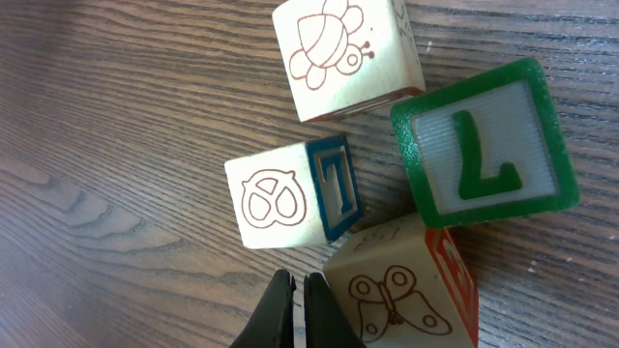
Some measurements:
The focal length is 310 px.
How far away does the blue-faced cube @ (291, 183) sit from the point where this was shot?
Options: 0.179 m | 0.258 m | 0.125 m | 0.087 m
0.087 m
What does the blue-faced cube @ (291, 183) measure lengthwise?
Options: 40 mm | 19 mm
40 mm
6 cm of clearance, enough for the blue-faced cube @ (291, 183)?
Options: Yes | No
Yes
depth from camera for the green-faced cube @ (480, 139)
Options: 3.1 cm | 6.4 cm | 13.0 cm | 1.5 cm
6.4 cm
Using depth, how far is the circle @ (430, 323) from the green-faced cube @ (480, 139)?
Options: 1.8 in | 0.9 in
1.8 in
